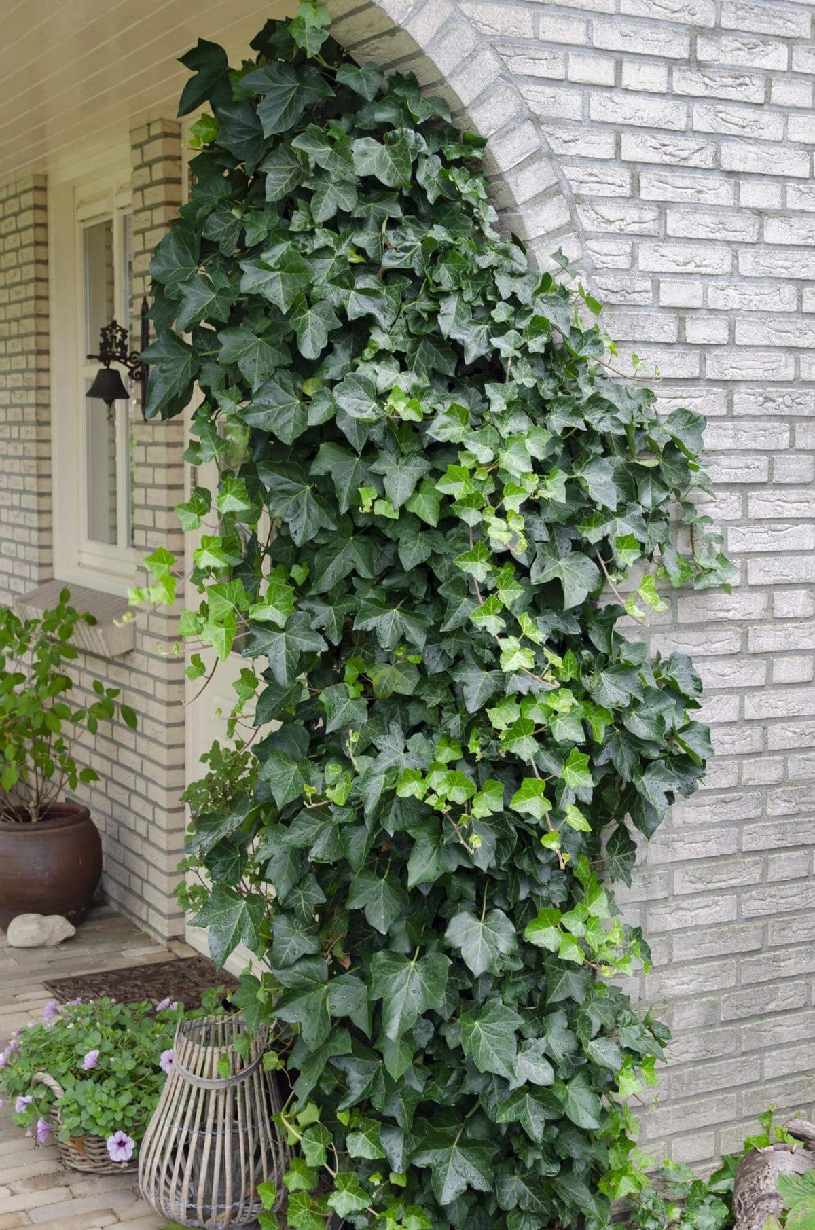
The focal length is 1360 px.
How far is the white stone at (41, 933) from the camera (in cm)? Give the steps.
Edges: (6, 930), (76, 930)
Physical size ≈ 25.4 cm
Apparent size = 76 - 6 = 70 px
Distance from the camera = focal length * physical size / apparent size = 1360 * 25.4 / 70 = 493.5 cm
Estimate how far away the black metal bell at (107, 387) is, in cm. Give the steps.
Edges: (92, 381), (129, 396)
Physical size ≈ 15.5 cm
Apparent size = sqrt((129 - 92)^2 + (396 - 381)^2) = 40 px
Distance from the camera = focal length * physical size / apparent size = 1360 * 15.5 / 40 = 527.0 cm
